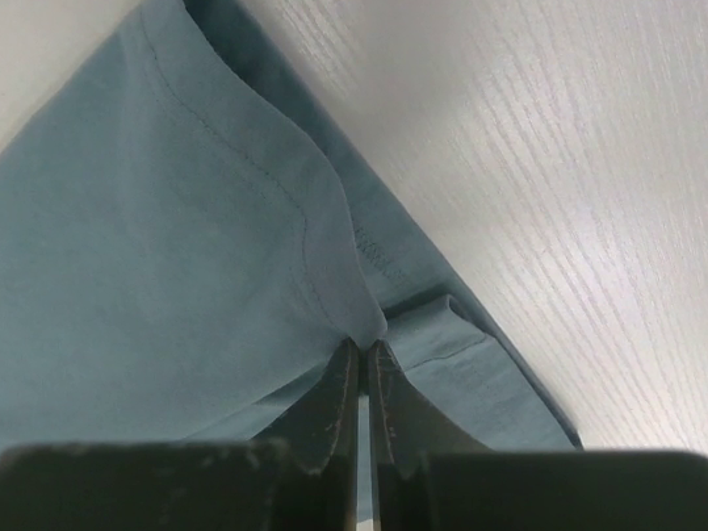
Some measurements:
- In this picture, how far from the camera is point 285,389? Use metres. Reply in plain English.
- Point 285,389 sits about 0.244 m away.
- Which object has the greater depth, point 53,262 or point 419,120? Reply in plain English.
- The farther one is point 53,262.
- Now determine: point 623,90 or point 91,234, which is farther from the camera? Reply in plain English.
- Farther: point 91,234
